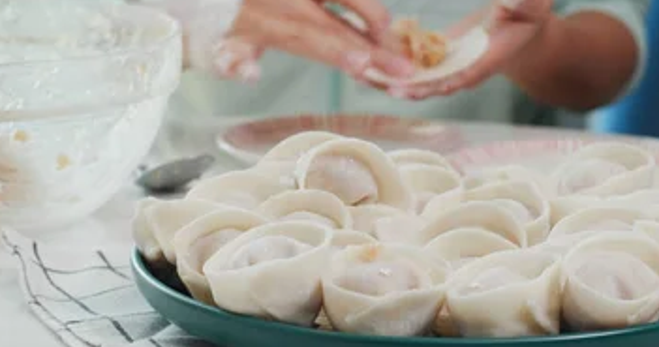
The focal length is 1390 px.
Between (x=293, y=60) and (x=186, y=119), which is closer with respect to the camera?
(x=186, y=119)

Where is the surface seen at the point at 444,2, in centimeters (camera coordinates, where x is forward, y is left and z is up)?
(176, -14, 22)

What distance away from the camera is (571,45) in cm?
165

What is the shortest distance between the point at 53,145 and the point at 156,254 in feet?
0.72

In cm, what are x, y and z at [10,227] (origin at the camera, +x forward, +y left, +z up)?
(94, 22, -4)

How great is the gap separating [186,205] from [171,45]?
275 millimetres

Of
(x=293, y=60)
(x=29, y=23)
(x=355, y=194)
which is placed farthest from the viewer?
(x=293, y=60)

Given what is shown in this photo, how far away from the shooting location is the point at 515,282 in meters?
0.65

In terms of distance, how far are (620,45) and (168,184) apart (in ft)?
2.64

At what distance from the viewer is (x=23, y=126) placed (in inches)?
36.0

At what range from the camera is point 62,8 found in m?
1.15

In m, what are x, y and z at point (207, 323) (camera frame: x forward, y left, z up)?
(0.66, 0.06, -0.07)

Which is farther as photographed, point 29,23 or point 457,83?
point 457,83

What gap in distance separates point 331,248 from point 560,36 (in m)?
1.02

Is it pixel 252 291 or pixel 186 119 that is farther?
pixel 186 119

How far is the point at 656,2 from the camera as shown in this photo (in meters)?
2.22

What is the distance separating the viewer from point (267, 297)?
64 centimetres

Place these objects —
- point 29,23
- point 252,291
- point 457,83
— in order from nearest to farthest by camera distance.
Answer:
1. point 252,291
2. point 29,23
3. point 457,83

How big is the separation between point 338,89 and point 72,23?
658 mm

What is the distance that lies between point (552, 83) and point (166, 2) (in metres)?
0.50

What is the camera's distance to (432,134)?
1227 mm

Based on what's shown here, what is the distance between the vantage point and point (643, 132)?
230 centimetres

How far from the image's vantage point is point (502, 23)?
145 centimetres
